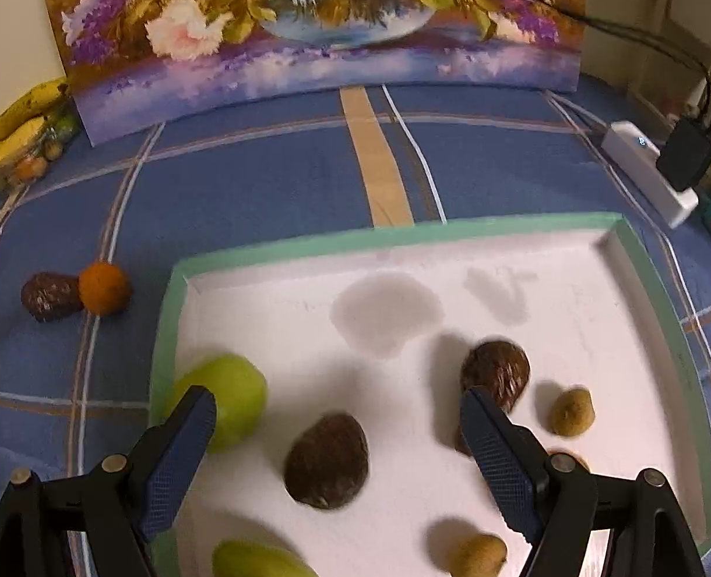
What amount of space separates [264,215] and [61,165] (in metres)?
0.30

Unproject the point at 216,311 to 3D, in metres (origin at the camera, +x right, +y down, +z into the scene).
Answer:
(-0.078, 0.013, 0.190)

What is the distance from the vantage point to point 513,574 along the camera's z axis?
11.5cm

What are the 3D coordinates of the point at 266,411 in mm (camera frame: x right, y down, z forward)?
(-43, 60, 162)

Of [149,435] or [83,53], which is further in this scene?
[83,53]

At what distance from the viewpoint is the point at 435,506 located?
0.450ft

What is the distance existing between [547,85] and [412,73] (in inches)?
6.60

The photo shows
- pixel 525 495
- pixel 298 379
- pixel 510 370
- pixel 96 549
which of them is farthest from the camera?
pixel 298 379

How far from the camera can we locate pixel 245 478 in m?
0.14

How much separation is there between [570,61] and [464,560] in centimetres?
46.9

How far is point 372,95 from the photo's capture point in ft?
1.01

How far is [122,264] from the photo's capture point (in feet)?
0.69

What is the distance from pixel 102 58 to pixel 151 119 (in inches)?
3.71

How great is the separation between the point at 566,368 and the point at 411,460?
99mm

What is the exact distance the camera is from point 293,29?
0.27 metres

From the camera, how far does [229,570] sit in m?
0.10

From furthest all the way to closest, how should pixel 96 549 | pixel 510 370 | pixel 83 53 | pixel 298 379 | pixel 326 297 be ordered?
pixel 83 53 > pixel 326 297 > pixel 298 379 > pixel 510 370 > pixel 96 549

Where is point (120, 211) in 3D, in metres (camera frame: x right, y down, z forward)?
(-0.187, -0.063, 0.237)

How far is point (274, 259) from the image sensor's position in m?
0.19

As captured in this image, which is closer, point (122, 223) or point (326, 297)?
point (326, 297)

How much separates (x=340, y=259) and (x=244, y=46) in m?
0.25

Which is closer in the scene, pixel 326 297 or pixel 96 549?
pixel 96 549

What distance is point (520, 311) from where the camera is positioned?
0.19 m
